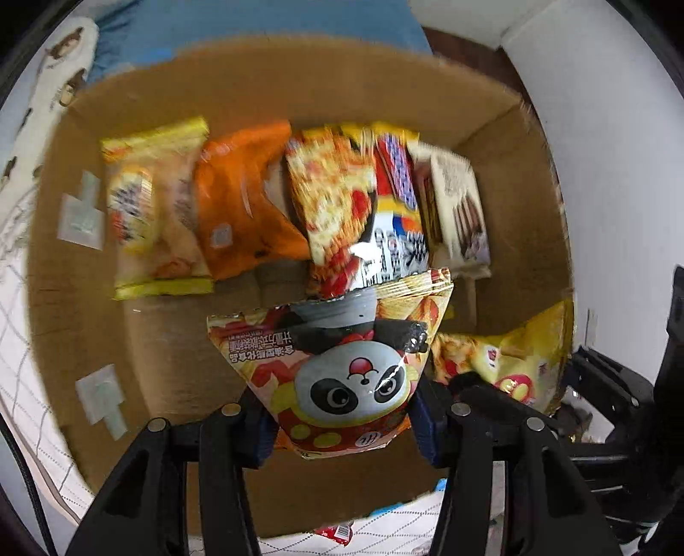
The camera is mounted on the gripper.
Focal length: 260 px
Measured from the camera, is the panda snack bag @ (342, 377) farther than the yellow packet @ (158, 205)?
No.
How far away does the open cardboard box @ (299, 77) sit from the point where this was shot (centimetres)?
11.0 centimetres.
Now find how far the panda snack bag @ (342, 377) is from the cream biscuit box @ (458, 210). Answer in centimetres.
15.5 centimetres.
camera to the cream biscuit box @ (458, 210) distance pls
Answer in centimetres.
17.5 centimetres.
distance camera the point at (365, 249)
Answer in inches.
6.2 inches.
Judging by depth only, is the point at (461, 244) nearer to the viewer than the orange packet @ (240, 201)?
No.
